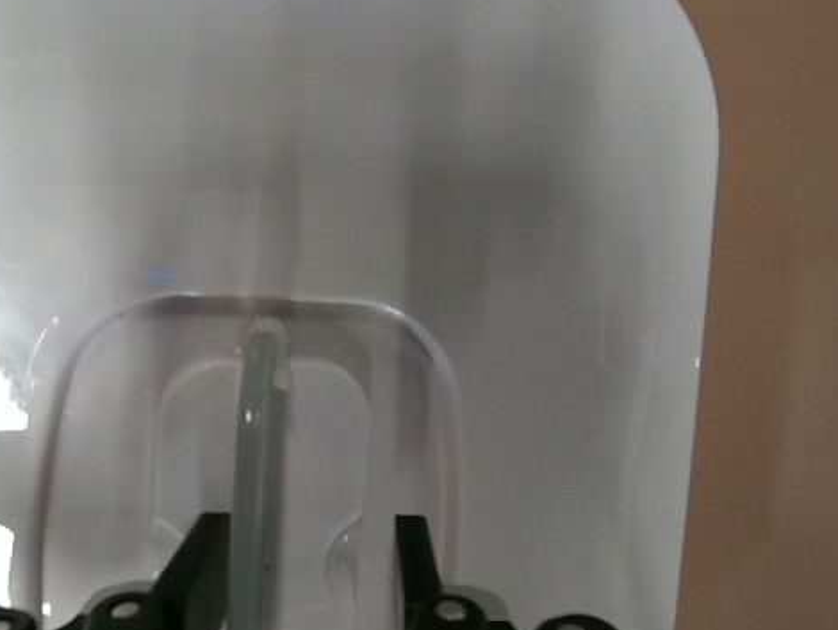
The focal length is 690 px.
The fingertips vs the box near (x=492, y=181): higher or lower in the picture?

lower

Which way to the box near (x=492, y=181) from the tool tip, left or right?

right

